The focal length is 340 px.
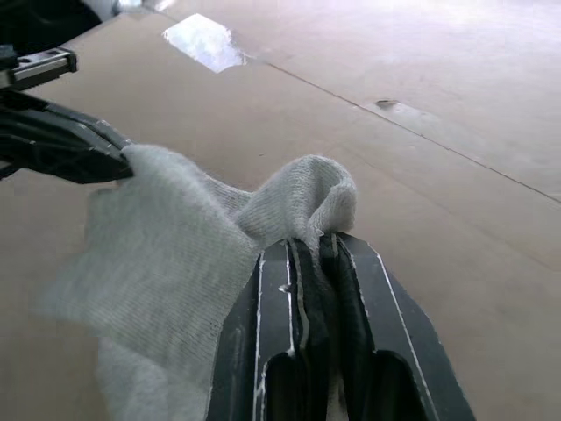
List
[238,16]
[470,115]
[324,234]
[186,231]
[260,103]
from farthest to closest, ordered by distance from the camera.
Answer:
[238,16], [260,103], [470,115], [186,231], [324,234]

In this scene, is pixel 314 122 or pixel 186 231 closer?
pixel 186 231

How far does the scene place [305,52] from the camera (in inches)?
11.35

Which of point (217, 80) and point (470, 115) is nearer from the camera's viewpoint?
point (470, 115)

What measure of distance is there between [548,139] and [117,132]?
0.709ft

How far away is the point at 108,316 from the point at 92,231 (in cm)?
5.2

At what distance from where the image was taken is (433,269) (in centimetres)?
14.6

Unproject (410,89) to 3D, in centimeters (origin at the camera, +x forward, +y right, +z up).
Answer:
(22.5, 8.7, 8.1)

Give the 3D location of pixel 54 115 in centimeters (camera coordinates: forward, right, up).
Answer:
(15.2, -10.2, 4.3)

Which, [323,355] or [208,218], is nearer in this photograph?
[323,355]

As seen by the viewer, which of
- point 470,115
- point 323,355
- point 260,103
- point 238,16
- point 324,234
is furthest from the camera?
point 238,16

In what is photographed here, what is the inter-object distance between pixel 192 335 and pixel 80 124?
109mm

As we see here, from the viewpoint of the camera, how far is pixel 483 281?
0.453 ft

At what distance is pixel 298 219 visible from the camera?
0.10m

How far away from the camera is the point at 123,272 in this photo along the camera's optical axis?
141 mm

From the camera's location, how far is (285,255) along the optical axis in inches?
3.17

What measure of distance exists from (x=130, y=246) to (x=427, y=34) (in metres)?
0.26

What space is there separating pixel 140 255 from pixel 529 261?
0.16 metres

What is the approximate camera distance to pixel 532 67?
0.21 metres

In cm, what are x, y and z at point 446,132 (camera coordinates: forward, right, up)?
(19.4, 9.6, 4.5)

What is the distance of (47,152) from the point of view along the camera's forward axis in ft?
0.48

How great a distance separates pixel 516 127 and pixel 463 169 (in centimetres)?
4.3

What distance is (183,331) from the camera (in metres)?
0.11
